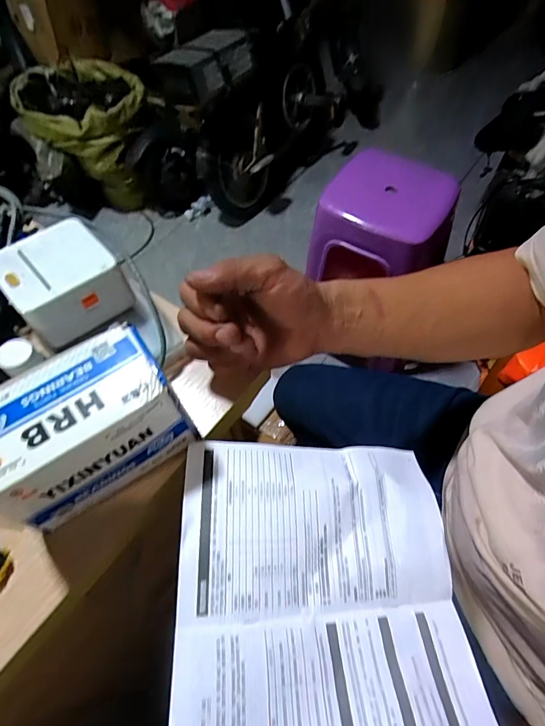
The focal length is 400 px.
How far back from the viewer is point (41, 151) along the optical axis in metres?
1.524

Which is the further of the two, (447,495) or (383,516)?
(447,495)

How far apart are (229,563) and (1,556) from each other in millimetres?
170

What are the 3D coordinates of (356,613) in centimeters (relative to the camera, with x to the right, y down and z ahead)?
(6.4, 19.1, 28.2)

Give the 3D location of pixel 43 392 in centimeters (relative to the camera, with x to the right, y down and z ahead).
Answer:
(-15.2, 2.2, 28.9)

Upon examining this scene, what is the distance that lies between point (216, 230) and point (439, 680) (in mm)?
1633

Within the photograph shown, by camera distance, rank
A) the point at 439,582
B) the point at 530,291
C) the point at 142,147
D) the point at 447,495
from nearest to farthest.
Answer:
the point at 439,582 → the point at 530,291 → the point at 447,495 → the point at 142,147

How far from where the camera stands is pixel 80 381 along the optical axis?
0.956ft

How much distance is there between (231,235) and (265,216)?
0.508ft

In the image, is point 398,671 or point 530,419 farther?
point 530,419

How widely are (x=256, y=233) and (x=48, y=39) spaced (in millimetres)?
877

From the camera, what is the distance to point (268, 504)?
315mm

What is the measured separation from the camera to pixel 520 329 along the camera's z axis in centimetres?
38.6

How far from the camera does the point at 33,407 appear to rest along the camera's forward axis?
0.282 m

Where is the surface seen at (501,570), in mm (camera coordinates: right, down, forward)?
(190, 171, 298)

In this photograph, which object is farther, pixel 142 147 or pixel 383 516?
pixel 142 147

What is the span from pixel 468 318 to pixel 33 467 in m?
0.375

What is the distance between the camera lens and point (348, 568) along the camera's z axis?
0.966ft

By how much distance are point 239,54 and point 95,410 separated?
1402 millimetres

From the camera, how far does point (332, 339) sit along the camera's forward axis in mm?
381

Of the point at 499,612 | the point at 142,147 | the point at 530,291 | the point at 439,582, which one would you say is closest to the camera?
the point at 439,582

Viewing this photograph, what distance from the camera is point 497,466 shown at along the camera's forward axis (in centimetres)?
32.4

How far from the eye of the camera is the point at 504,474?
31.8 cm
